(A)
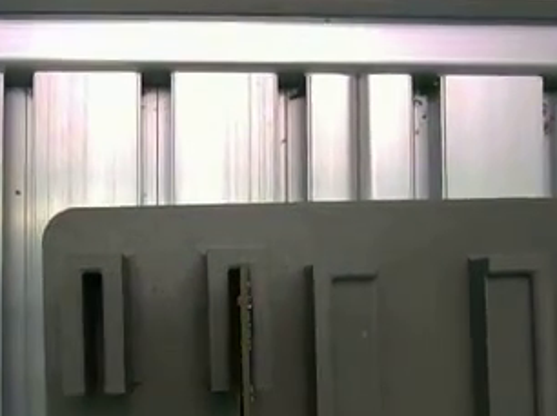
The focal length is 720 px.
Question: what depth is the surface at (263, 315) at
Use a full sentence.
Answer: The scene depth at the surface at (263, 315) is 18.7 centimeters.

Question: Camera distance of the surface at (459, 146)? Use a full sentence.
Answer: The distance from the camera to the surface at (459, 146) is 22.2 centimeters.

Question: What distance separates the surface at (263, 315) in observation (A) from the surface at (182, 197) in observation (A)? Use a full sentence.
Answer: The straight-line distance between the surface at (263, 315) in observation (A) and the surface at (182, 197) in observation (A) is 4.4 centimeters.

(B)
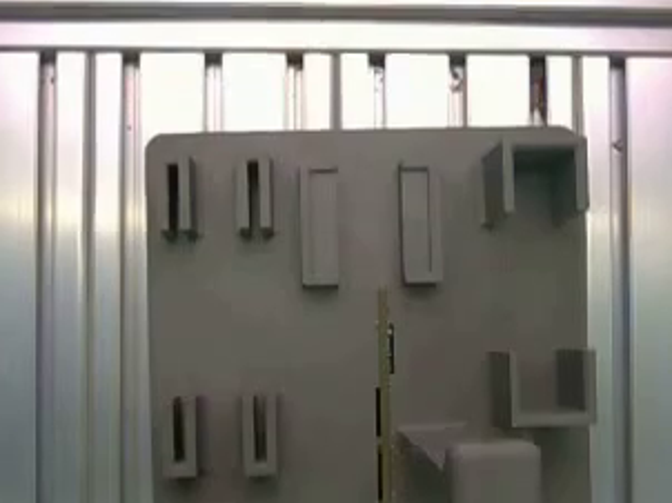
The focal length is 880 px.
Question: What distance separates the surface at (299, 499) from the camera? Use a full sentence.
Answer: The camera is separated from the surface at (299, 499) by 40.7 centimeters.

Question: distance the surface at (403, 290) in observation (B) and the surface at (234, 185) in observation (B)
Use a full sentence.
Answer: The 3D distance between the surface at (403, 290) in observation (B) and the surface at (234, 185) in observation (B) comes to 9.4 centimeters.

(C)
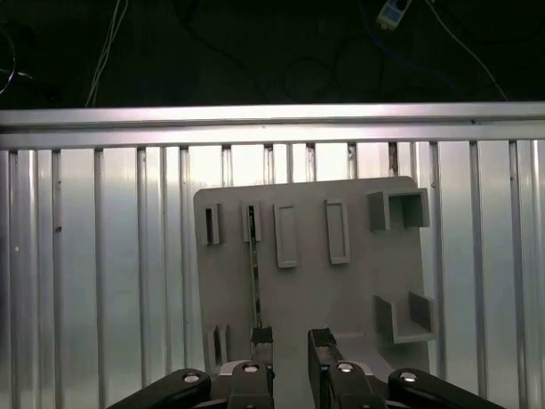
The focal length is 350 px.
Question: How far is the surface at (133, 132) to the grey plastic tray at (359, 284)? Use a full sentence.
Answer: The straight-line distance between the surface at (133, 132) and the grey plastic tray at (359, 284) is 25.3 centimeters.

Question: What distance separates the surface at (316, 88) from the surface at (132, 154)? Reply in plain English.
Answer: Straight-line distance, the surface at (316, 88) to the surface at (132, 154): 96.6 centimeters.

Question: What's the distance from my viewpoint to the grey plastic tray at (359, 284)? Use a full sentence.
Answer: The image puts the grey plastic tray at (359, 284) at a depth of 32.3 centimeters.

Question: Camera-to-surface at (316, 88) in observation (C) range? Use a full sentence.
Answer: The camera is separated from the surface at (316, 88) in observation (C) by 118.7 centimeters.

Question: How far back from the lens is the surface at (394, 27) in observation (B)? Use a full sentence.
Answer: The z-distance from the camera to the surface at (394, 27) in observation (B) is 43.9 centimeters.

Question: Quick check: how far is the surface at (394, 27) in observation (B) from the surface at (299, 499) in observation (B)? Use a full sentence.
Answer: The estimated distance from the surface at (299, 499) in observation (B) to the surface at (394, 27) in observation (B) is 23.3 centimeters.

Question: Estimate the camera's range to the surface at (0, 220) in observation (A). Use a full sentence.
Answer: The scene depth at the surface at (0, 220) in observation (A) is 20.2 centimeters.

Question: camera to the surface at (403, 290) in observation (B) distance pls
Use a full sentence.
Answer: The surface at (403, 290) in observation (B) appears at a camera distance of 41.8 centimeters.

